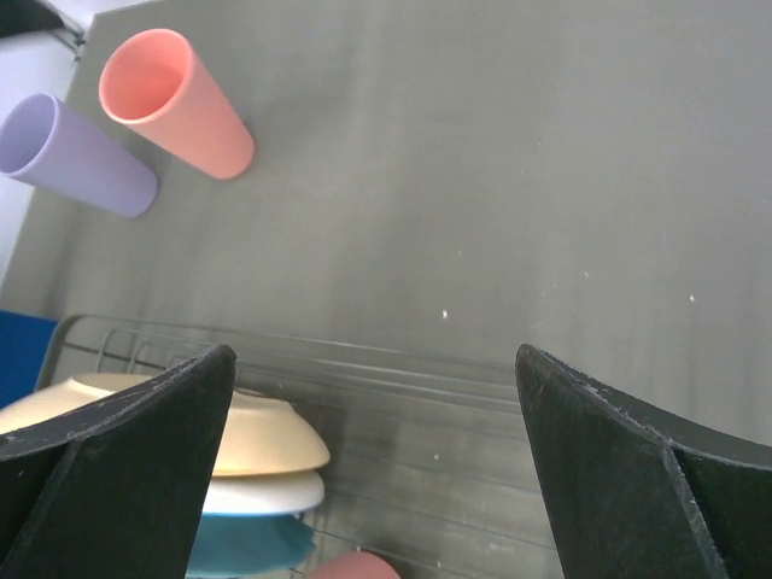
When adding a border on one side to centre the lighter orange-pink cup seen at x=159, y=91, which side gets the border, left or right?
left
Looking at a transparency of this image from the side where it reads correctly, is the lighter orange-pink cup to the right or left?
left
